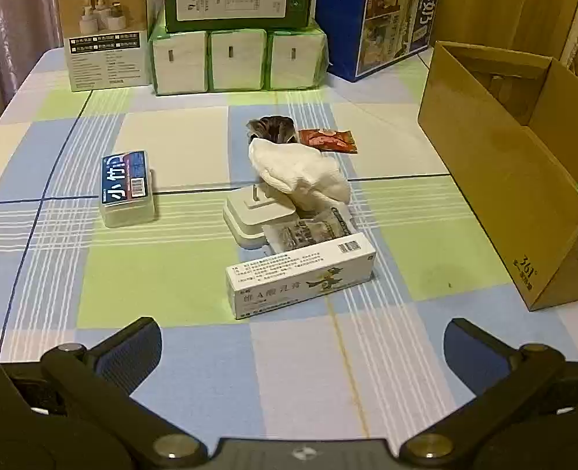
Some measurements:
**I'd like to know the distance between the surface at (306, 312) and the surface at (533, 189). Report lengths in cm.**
23.4 cm

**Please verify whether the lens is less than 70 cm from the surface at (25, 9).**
no

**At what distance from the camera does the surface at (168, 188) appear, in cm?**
46.5 cm

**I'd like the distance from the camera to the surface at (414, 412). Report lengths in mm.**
300 mm

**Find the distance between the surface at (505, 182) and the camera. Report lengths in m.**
0.395 m

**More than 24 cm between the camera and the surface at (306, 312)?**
yes

